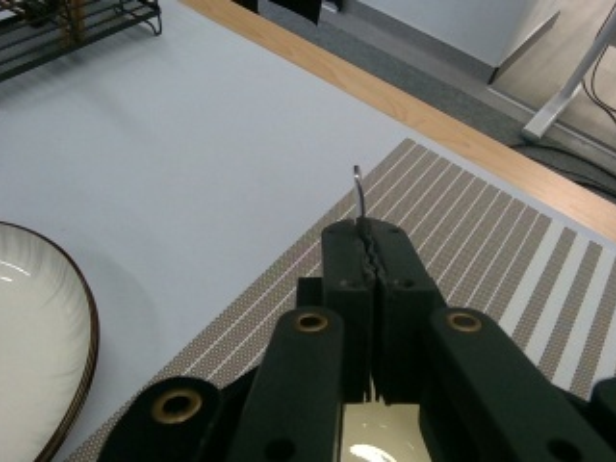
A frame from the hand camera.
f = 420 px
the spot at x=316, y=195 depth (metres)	0.348
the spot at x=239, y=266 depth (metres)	0.301
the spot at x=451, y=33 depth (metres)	1.646
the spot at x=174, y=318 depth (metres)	0.273
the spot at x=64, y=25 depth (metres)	0.391
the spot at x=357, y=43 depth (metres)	1.748
